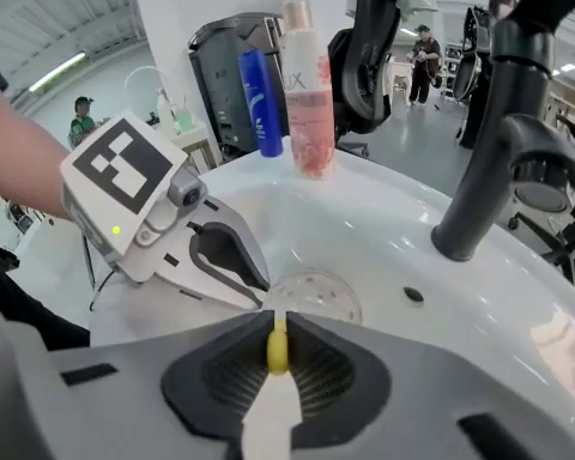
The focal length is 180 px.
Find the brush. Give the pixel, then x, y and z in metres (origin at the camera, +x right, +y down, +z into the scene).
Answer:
[276,352], at (-0.006, 0.070, 0.092)

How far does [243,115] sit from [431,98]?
4.661 m

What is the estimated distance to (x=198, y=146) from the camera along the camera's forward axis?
2.089 ft

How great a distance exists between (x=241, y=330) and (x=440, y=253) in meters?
0.177

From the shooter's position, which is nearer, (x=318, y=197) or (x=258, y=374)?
(x=258, y=374)

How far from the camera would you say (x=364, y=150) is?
49.77 inches

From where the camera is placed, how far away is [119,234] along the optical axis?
8.6 cm

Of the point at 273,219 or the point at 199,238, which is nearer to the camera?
the point at 199,238

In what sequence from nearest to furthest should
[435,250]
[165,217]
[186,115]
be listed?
1. [165,217]
2. [435,250]
3. [186,115]

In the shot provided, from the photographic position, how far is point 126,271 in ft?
0.332

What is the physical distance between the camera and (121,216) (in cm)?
8.7

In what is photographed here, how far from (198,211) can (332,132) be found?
0.597 feet

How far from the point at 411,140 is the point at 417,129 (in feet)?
1.509

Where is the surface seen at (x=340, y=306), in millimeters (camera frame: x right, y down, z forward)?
(59, 85, 188)

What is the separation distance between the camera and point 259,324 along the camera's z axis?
0.093 m

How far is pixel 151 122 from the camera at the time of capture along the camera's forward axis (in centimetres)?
183.4

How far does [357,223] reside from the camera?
184mm

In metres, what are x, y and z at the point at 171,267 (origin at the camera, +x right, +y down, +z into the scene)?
(-0.091, 0.031, 0.126)
